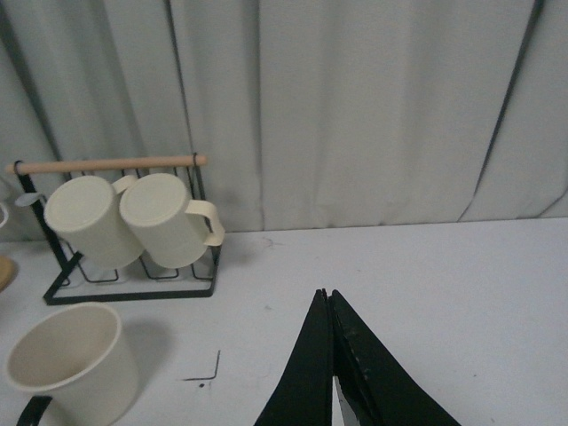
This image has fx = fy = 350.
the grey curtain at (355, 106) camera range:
468 mm.
